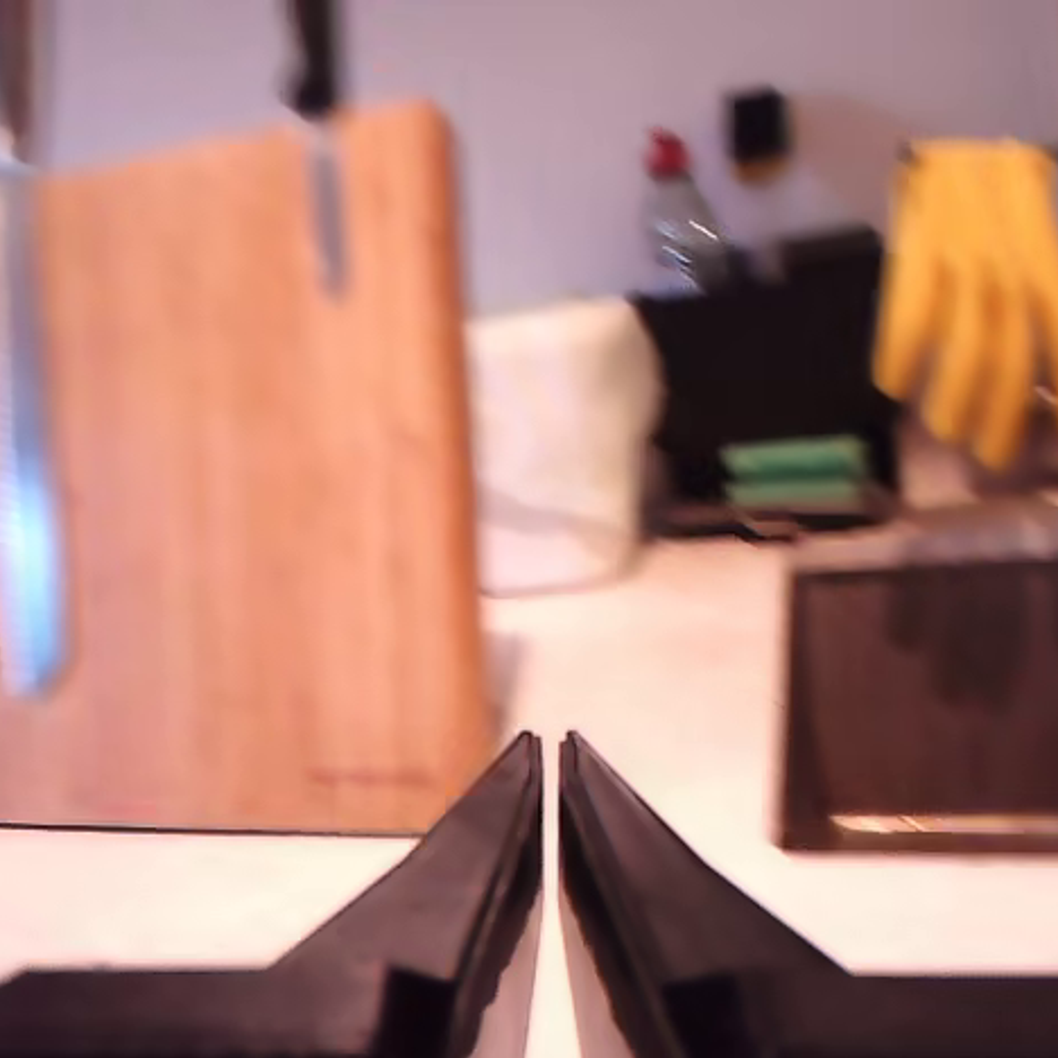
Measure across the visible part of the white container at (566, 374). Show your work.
True size ≈ 17.7 cm
Opposite edges: (561, 306), (577, 586)
Apparent size = √((577 - 561)² + (586 - 306)²) = 280 px
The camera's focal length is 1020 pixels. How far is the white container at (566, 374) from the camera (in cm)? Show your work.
Distance from the camera = focal length · true size / apparent size = 1020 · 17.7 / 280 = 64.5 cm
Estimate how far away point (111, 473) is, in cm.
42.7
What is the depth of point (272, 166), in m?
0.408
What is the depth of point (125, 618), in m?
0.424
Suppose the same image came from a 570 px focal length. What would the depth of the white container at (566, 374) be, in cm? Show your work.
Distance from the camera = focal length · true size / apparent size = 570 · 17.7 / 280 = 36.0 cm
